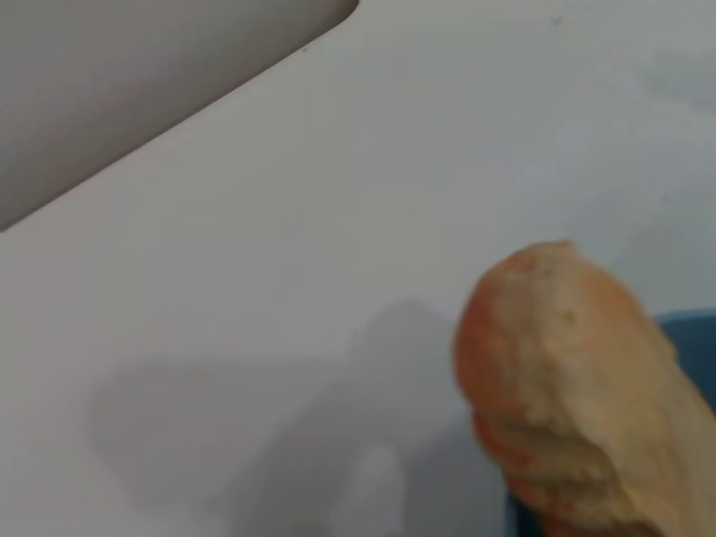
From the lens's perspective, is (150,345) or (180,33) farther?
(180,33)

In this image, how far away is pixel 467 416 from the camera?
0.841 ft

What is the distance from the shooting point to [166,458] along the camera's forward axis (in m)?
0.243

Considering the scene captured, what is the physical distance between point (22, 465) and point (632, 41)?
13.72 inches

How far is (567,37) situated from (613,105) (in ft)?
0.166

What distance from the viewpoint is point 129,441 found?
24.5cm

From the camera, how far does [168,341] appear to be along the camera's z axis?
266 millimetres

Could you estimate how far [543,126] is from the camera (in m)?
0.332

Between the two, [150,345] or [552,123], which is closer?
[150,345]

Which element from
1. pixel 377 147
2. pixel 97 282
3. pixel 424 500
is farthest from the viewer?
pixel 377 147

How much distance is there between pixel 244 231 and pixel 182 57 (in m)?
0.096

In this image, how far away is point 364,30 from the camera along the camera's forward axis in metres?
0.361

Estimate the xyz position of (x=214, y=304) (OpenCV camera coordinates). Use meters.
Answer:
(-0.055, 0.013, 0.275)

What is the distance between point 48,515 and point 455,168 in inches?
8.52

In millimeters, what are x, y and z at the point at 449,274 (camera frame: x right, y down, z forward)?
(42, 1, 287)

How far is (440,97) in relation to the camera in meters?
0.339

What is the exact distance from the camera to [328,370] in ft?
0.861
